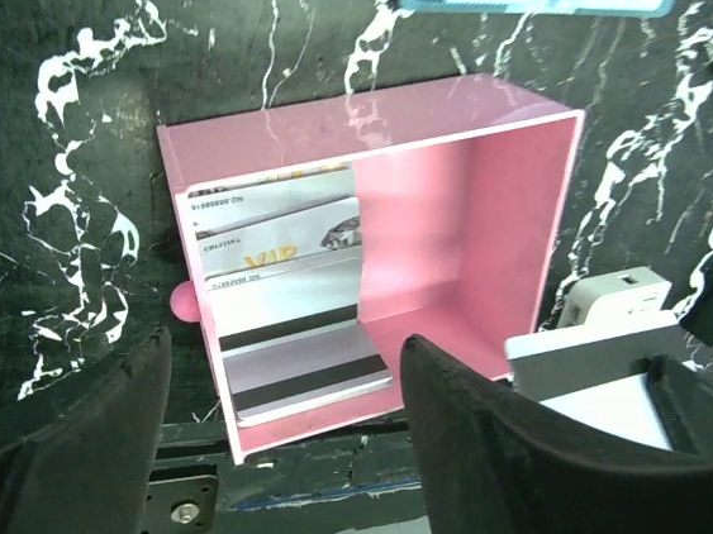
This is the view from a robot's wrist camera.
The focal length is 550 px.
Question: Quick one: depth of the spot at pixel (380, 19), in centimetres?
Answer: 25.3

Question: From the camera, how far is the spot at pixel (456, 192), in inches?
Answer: 12.4

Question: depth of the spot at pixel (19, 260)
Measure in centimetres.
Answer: 24.1

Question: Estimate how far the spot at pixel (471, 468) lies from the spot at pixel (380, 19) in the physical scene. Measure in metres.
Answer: 0.217

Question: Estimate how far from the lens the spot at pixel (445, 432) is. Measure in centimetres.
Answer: 10.7

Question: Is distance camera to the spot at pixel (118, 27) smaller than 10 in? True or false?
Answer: true

